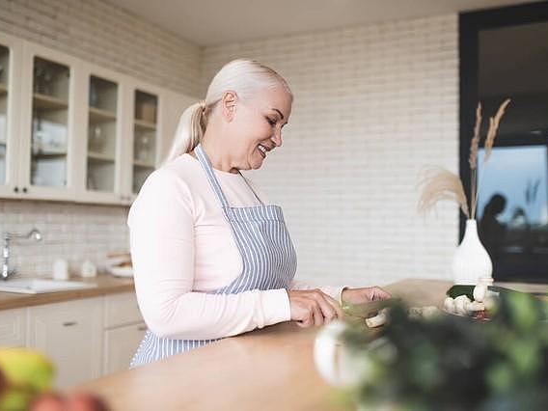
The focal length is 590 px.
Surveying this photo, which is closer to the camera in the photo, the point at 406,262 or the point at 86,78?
the point at 86,78

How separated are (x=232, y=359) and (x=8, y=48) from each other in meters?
2.73

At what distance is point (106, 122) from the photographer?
4.11 meters

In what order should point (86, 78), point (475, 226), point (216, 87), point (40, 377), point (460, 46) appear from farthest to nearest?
point (460, 46) > point (86, 78) > point (475, 226) > point (216, 87) > point (40, 377)

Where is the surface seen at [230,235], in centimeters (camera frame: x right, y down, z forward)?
(-13, 9, 172)

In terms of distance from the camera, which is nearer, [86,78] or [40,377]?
[40,377]

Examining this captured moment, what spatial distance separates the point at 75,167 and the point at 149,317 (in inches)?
98.6

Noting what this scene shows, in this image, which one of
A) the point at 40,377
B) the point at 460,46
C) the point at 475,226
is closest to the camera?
the point at 40,377

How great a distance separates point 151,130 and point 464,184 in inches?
97.0

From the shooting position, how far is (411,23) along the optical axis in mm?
4851

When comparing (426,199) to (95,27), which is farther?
(95,27)

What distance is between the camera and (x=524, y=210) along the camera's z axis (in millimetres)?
4550

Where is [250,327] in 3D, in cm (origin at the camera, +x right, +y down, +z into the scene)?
(-6, 32, 156)

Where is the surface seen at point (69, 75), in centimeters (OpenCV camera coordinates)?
(-129, -82, 374)

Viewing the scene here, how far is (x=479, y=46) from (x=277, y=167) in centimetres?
195

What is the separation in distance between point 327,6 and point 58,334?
306cm

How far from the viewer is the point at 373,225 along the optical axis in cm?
493

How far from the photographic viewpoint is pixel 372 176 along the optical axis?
4.95 metres

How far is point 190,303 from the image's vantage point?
151 cm

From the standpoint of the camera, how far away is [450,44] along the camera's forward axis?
473 centimetres

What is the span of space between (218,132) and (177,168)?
0.74 feet

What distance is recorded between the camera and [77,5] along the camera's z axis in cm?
421

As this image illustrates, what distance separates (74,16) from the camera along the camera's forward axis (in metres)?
4.19
